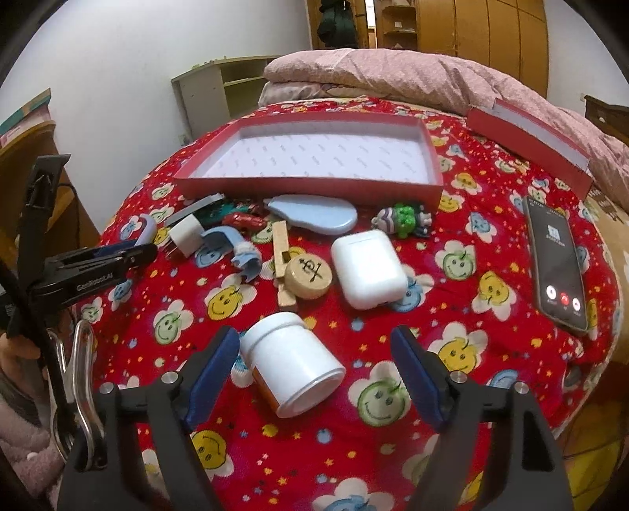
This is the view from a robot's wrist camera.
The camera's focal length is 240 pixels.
If I'm looking through this camera, how far away is the wooden clip seen at (281, 263)?
A. 20.4 inches
B. 35.6 inches
C. 6.7 inches
D. 11.7 inches
C.
depth check: the spot at (429, 404) vs the folded pink quilt seen at (393, 79), which is farther
A. the folded pink quilt seen at (393, 79)
B. the spot at (429, 404)
A.
Depth estimate for the wooden chess disc seen at (309, 275), please.
A. 10.4 inches
B. 3.5 inches
C. 6.0 inches
D. 2.0 inches
C.
What's the additional depth of the blue oval case seen at (315, 212) compared with the white pill bottle seen at (293, 364)?
A. 2.2 inches
B. 3.7 inches
C. 1.3 inches
B.
How far are the white earbud case seen at (368, 267) and the blue oval case seen at (315, 212) from each other?
A. 0.7 inches
B. 2.8 inches
C. 0.4 inches
D. 1.4 inches
B.
Camera-to-white earbud case seen at (368, 267) range?
A. 3.8 inches
B. 5.9 inches
B.
depth from camera for the spot at (330, 262)
A. 7.0 inches
B. 4.0 inches
A.
